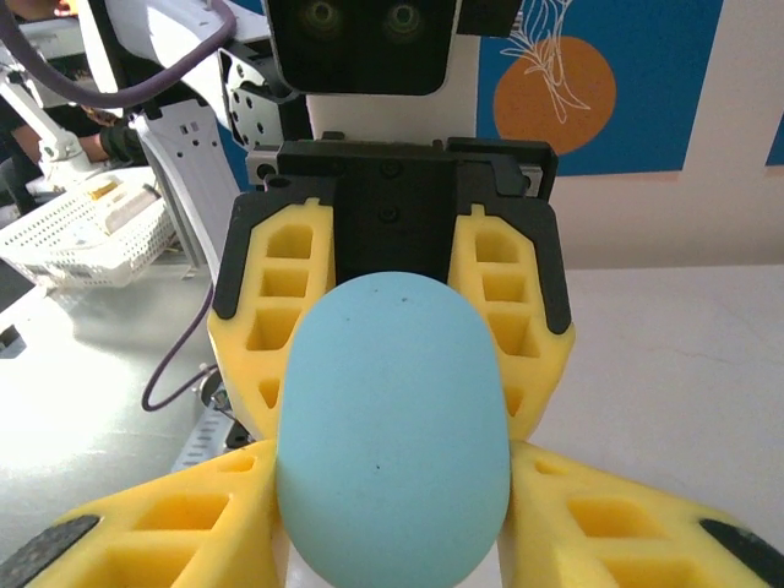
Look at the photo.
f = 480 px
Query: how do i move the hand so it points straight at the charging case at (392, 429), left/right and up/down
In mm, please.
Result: left 1 / up 18
